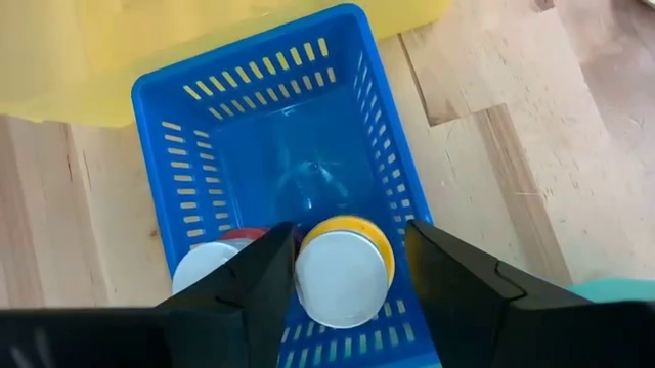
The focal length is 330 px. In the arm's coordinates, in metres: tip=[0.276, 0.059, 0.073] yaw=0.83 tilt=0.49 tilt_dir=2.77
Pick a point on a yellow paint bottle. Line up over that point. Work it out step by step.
Yellow paint bottle: pixel (343, 276)
Where the gripper would land: (358, 237)
Offset right in the picture ≈ -0.003 m
Offset up in the picture ≈ -0.009 m
Picture right, in the arm's axes = (cos(yaw), sin(yaw)) = (cos(0.83), sin(0.83)) = (0.675, 0.738)
Picture up, in the arm's axes = (-sin(yaw), cos(yaw)) = (-0.738, 0.675)
Move = offset right × picture right + offset up × picture up = -0.003 × (0.675, 0.738) + (-0.009) × (-0.738, 0.675) = (0.005, -0.008) m
New position = tip + move = (0.276, 0.059) + (0.005, -0.008) = (0.281, 0.051) m
Length of the move = √(0.005² + (-0.008)²) = 0.009 m
Already lined up (within 0.02 m)? 0.009 < 0.02, so yes
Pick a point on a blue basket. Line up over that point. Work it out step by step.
Blue basket: pixel (206, 113)
Where the gripper would land: (358, 237)
Offset right in the picture ≈ -0.091 m
Offset up in the picture ≈ 0.064 m
Picture right, in the arm's axes = (cos(yaw), sin(yaw)) = (cos(0.83), sin(0.83)) = (0.675, 0.738)
Picture up, in the arm's axes = (-sin(yaw), cos(yaw)) = (-0.738, 0.675)
Move = offset right × picture right + offset up × picture up = -0.091 × (0.675, 0.738) + 0.064 × (-0.738, 0.675) = (-0.109, -0.024) m
New position = tip + move = (0.276, 0.059) + (-0.109, -0.024) = (0.167, 0.035) m
Length of the move = √((-0.109)² + (-0.024)²) = 0.112 m
Already lined up (within 0.02 m)? 0.112 ≥ 0.02, so no
